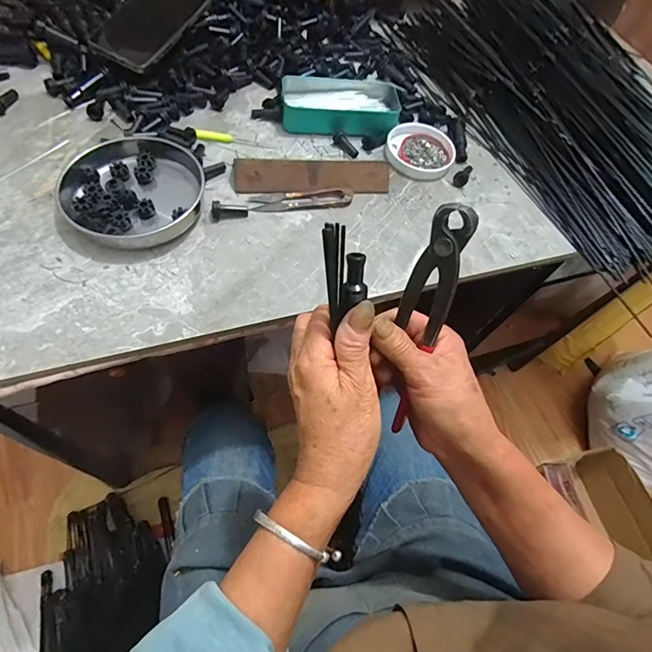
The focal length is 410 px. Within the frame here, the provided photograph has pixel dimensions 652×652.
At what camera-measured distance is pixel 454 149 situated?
1.801 ft

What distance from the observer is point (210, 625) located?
22.6cm

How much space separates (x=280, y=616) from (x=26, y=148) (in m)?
0.535

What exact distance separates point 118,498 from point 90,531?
0.255 feet

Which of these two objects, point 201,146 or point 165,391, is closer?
point 201,146

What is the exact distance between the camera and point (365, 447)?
0.256 m

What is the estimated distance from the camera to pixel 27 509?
0.952 m

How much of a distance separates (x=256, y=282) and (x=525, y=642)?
34.2 centimetres

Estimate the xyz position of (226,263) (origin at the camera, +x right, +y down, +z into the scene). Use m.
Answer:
(-0.102, -0.064, 0.420)

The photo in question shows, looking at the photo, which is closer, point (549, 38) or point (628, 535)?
point (549, 38)

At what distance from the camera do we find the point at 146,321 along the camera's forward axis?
14.81 inches

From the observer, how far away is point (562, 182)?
1.759 feet

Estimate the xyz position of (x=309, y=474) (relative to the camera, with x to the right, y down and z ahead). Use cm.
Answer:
(-1.0, 9.3, 25.6)

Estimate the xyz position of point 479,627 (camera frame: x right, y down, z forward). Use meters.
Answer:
(0.101, 0.198, 0.269)

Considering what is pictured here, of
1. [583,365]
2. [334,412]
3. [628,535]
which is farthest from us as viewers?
[583,365]

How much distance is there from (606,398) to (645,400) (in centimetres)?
8.5

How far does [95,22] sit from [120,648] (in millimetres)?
1042

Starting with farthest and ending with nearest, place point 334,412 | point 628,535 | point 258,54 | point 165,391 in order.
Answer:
point 628,535
point 165,391
point 258,54
point 334,412

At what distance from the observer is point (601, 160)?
53.2cm

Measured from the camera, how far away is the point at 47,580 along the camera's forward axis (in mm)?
869

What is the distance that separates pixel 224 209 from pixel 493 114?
16.80 inches

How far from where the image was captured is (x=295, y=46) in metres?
0.614

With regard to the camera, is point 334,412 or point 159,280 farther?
point 159,280
